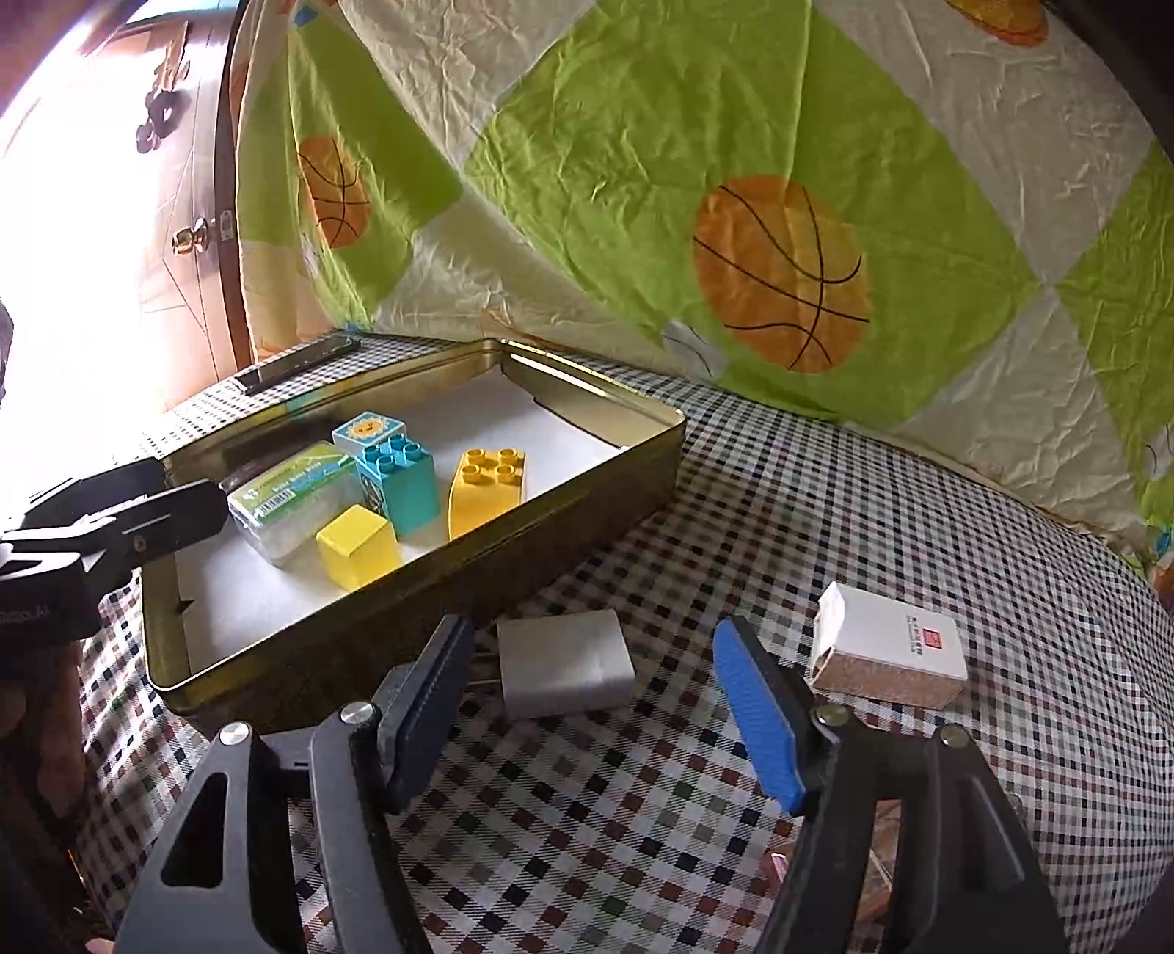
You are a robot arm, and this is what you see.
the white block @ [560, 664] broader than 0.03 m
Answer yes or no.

yes

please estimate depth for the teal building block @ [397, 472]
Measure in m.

approx. 0.20 m

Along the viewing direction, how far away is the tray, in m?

approx. 0.13 m

